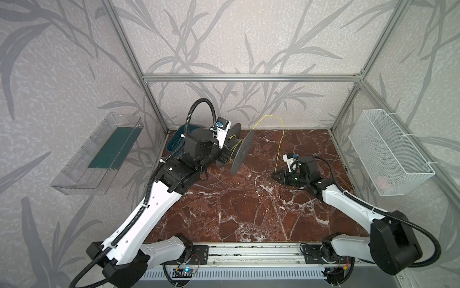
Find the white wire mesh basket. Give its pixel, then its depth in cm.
(396, 164), 63.2 cm
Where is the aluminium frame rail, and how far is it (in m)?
(147, 78), 0.959 m
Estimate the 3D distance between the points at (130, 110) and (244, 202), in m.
0.753
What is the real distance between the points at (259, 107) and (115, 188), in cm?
88.4
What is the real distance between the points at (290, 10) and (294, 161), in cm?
65.1
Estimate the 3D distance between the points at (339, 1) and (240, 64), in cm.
49.0
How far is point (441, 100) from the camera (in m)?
0.609
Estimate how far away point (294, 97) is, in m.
1.094
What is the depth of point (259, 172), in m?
1.016
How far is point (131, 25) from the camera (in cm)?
79.0
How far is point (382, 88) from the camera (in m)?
0.859
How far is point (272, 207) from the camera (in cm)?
89.0
